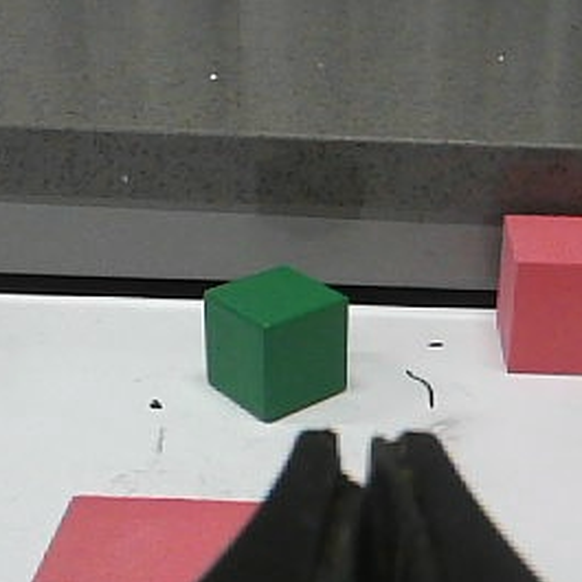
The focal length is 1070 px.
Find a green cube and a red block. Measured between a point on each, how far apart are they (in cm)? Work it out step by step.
Green cube: at (277, 323), depth ~ 46.6 cm
Red block: at (569, 269), depth ~ 50.4 cm
Gap across the image ~ 13.5 cm
Depth gap = 50.4 - 46.6 = 3.8 cm
Total distance = sqrt(gap across the image**2 + depth gap**2) = sqrt(13.5**2 + 3.8**2) = 14.0 cm
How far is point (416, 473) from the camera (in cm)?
10.9
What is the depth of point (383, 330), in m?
0.565
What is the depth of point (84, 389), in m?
0.504
